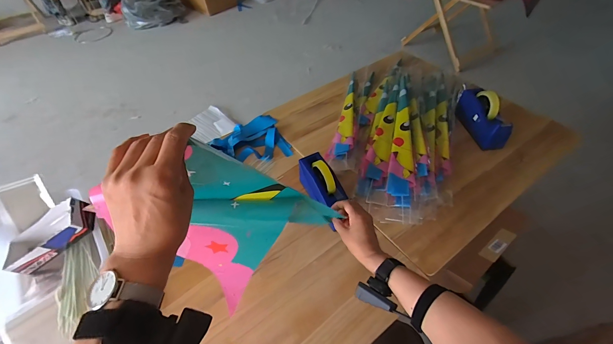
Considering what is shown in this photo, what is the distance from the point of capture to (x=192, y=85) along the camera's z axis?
256.2cm

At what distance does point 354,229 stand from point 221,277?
0.289 m

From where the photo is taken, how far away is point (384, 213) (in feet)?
2.499

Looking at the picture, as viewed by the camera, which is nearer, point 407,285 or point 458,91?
point 407,285

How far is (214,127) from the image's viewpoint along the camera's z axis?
1.953 meters

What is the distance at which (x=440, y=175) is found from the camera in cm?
81.8

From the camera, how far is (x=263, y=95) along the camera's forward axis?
238.1cm

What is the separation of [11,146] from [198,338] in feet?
7.689

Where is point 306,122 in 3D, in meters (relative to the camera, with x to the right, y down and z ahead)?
(-0.001, -0.193, 1.088)

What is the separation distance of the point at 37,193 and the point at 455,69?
254.1 cm

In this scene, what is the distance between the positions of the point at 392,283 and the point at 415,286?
0.041m

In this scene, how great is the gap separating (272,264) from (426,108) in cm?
73.0

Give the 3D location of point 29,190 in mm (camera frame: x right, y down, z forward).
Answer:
(-723, 49, 733)

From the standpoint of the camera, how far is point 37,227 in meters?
0.727

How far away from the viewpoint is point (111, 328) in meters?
0.220

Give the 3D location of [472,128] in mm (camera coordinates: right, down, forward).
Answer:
(569, -149, 964)

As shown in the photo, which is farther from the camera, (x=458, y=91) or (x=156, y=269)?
(x=458, y=91)

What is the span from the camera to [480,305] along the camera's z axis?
114.1 centimetres

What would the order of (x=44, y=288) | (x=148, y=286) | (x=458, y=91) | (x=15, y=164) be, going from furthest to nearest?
(x=15, y=164), (x=458, y=91), (x=44, y=288), (x=148, y=286)

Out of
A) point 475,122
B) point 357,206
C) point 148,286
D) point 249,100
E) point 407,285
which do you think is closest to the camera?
point 148,286

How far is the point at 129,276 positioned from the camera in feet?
0.809

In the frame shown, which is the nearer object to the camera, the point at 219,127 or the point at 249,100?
the point at 219,127

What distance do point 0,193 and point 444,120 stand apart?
1280 mm
